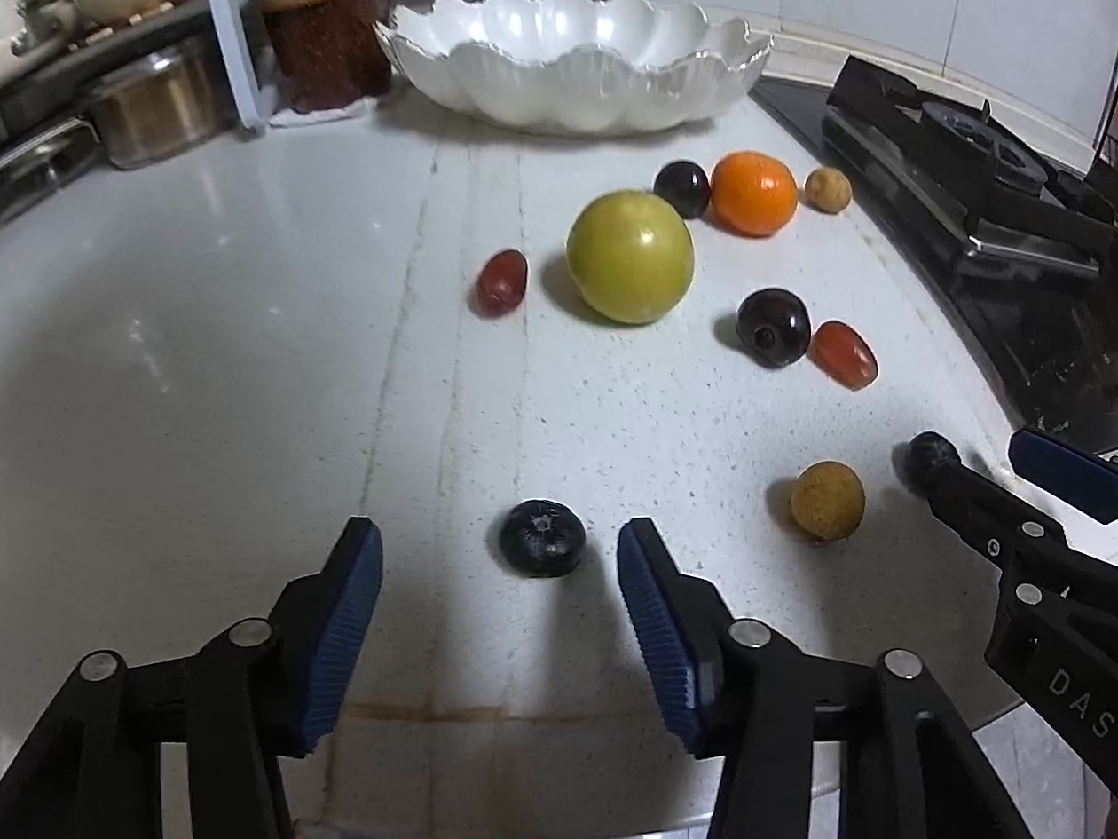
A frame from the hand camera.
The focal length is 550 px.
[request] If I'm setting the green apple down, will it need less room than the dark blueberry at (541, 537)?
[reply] no
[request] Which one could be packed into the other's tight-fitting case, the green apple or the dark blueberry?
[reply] the dark blueberry
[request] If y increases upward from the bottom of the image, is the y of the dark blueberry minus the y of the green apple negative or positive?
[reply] negative
